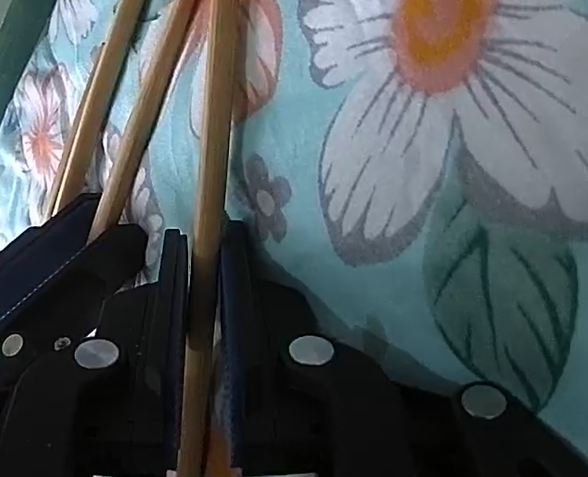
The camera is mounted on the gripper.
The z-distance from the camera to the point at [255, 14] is 0.105 m.
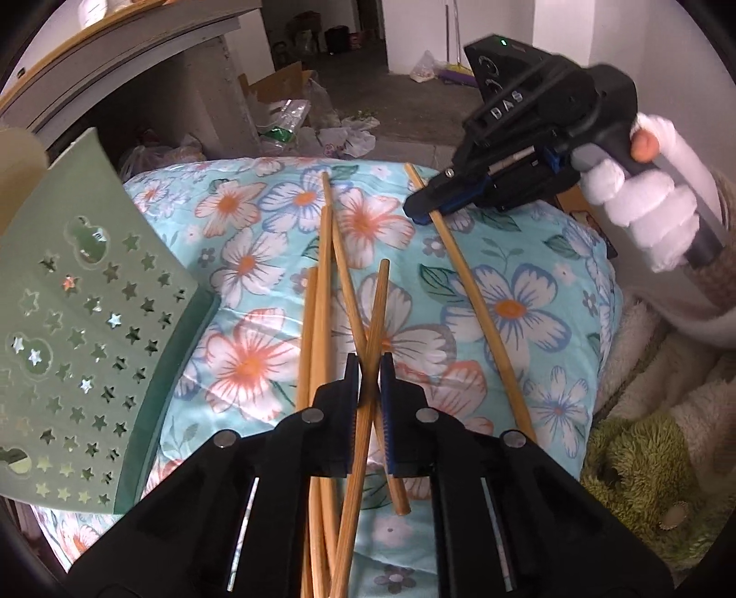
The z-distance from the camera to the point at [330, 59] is 2.819 m.
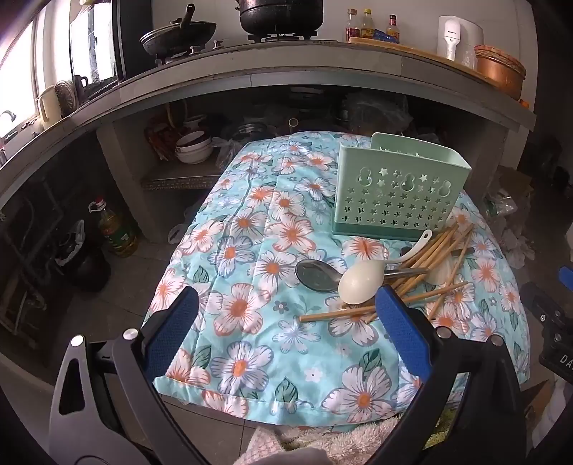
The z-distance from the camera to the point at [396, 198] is 0.270 m.
